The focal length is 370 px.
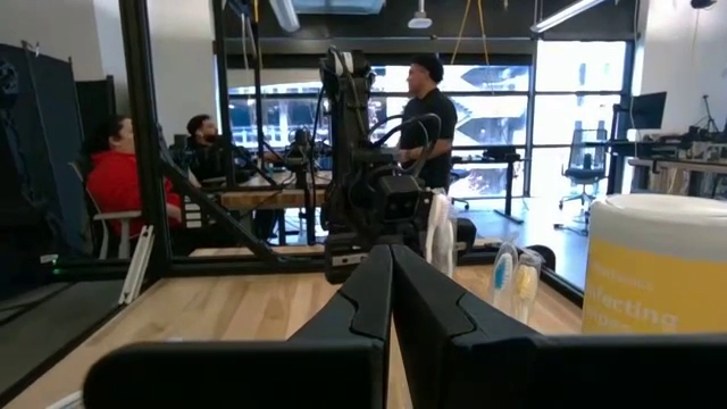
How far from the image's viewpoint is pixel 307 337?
59 mm

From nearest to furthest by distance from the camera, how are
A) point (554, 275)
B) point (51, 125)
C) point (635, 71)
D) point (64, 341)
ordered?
point (64, 341), point (554, 275), point (51, 125), point (635, 71)

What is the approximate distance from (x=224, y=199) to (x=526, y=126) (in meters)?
4.137

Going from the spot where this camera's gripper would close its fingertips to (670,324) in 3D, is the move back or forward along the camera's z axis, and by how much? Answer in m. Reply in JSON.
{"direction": "forward", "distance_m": 0.144}

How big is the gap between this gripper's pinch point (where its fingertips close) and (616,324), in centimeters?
26.0

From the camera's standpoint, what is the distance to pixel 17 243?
2.248ft

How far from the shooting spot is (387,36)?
431.8 cm

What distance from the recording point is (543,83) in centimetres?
457.4

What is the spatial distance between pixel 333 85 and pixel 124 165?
6.181ft

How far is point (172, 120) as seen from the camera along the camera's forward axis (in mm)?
3636

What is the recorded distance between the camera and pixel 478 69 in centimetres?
454.9

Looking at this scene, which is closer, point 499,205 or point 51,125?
point 51,125

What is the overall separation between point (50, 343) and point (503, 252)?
1.923 ft

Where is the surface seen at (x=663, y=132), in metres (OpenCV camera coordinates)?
(2.795, -0.638, 3.383)

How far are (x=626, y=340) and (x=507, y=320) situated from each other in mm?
28

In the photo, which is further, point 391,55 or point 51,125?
point 391,55

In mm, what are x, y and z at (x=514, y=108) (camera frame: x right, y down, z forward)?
(1918, -1171, 4645)

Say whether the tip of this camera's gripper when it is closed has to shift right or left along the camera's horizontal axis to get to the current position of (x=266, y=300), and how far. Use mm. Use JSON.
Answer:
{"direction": "left", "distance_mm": 169}

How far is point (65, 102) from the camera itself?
2.914m

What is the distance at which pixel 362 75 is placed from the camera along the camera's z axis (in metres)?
0.606

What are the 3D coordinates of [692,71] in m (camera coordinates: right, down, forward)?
(3.766, -1.483, 4.170)

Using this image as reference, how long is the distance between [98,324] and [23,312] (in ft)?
0.506

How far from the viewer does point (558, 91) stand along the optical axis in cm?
457.8

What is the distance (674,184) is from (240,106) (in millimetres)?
3991

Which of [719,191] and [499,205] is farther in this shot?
[499,205]

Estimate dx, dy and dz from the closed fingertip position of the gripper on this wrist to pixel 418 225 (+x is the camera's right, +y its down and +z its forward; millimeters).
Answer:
(54, 9, 316)

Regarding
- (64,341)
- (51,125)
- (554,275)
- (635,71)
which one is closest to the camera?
(64,341)
